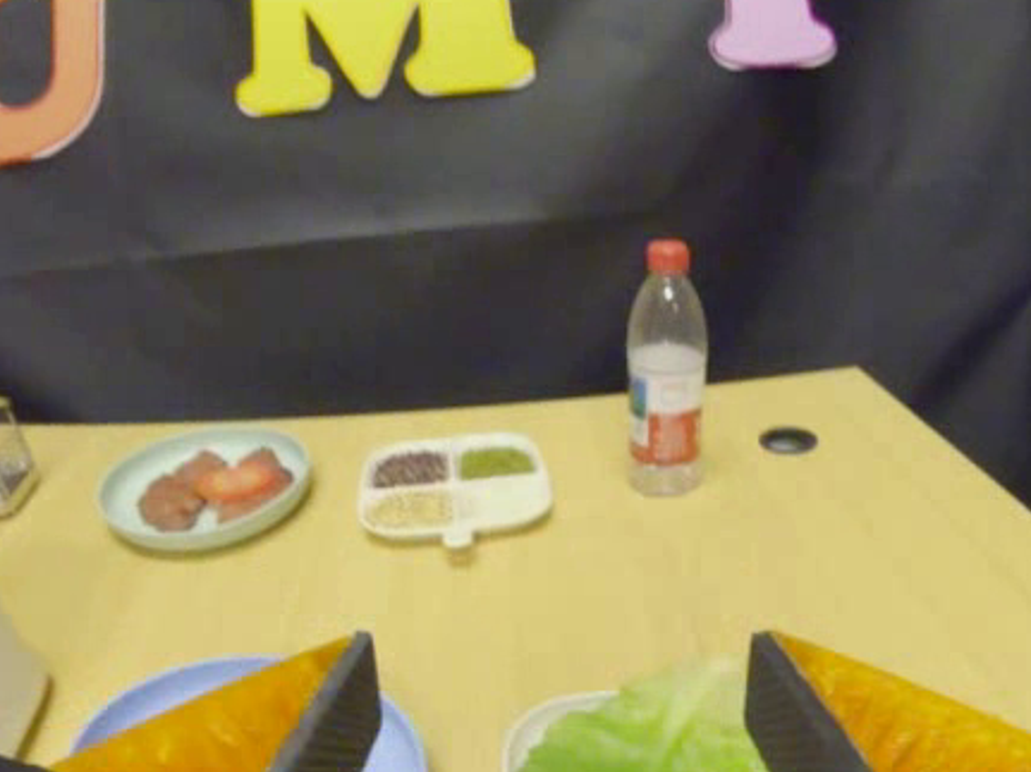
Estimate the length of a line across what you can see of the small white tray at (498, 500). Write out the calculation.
Actual span ≈ 16.7 cm
Opposite edges: (354, 500), (552, 484)
Span in pixels = √((552 - 354)² + (500 - 484)²) = 199 px
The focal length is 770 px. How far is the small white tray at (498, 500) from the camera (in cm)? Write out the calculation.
Depth = focal length × actual span / span in pixels = 770 × 16.7 / 199 = 64.6 cm
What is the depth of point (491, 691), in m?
0.401
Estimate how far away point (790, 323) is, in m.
1.011
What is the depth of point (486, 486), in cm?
62.7
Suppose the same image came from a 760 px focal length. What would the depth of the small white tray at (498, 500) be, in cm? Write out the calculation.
Depth = focal length × actual span / span in pixels = 760 × 16.7 / 199 = 63.8 cm
